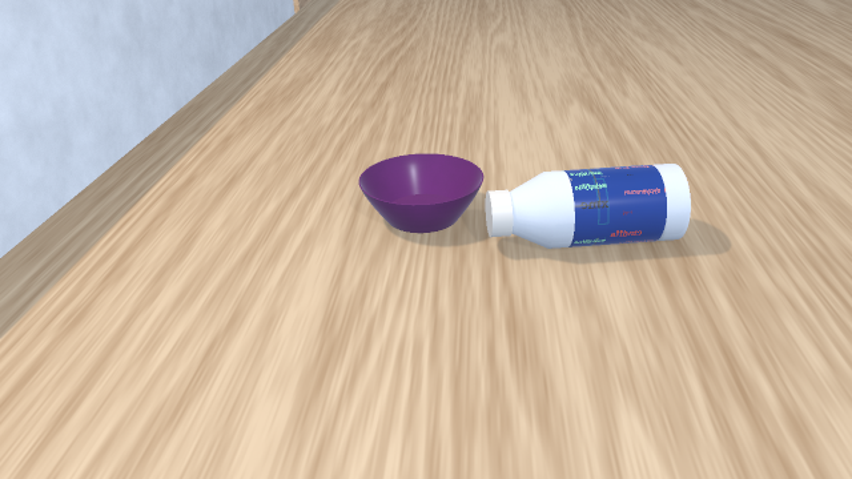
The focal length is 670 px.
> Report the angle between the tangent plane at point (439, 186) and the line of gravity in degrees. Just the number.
34
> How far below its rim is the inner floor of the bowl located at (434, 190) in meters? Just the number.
0.027
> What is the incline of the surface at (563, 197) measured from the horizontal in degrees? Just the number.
46
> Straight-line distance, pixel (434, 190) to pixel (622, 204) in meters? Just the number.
0.152
